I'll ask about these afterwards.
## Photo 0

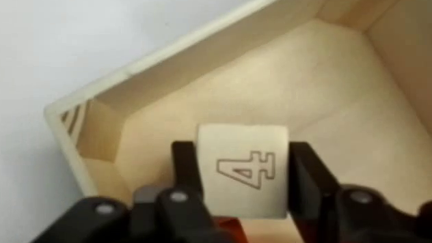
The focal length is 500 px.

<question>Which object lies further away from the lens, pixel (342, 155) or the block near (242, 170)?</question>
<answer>Pixel (342, 155)</answer>
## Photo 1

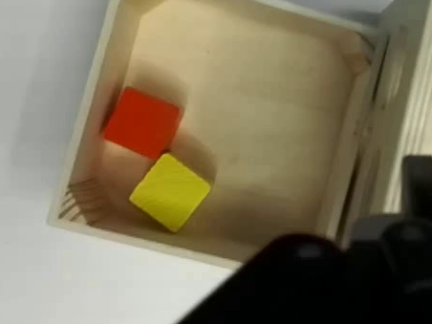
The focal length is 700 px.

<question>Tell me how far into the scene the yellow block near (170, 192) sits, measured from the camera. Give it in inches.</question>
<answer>14.8 inches</answer>
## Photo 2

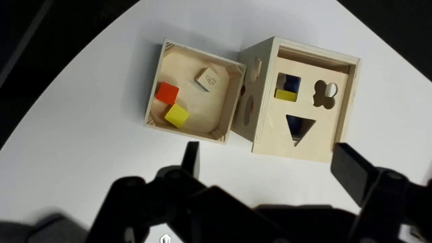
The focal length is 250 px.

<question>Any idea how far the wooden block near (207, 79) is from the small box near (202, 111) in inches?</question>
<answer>2.5 inches</answer>
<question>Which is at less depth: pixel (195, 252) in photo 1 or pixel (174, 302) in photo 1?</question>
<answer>Pixel (195, 252) in photo 1</answer>
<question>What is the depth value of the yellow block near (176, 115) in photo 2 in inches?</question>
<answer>16.1 inches</answer>
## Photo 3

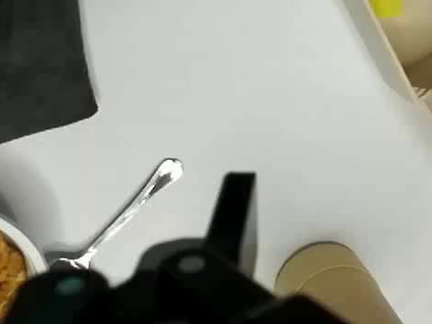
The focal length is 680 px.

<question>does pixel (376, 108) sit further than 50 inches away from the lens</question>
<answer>No</answer>
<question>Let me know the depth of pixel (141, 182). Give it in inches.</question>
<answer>23.9 inches</answer>
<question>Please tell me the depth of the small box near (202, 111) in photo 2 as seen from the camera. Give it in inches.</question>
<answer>17.6 inches</answer>
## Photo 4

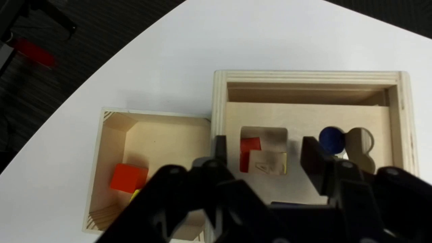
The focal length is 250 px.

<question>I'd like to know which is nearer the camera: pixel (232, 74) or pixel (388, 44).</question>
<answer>Pixel (232, 74)</answer>
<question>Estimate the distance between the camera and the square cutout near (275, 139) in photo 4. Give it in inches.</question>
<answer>7.9 inches</answer>
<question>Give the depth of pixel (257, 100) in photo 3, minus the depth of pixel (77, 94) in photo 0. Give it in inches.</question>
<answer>17.2 inches</answer>
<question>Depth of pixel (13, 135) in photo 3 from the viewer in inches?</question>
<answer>22.0 inches</answer>
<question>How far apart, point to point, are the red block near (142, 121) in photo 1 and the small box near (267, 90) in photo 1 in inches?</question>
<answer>2.9 inches</answer>
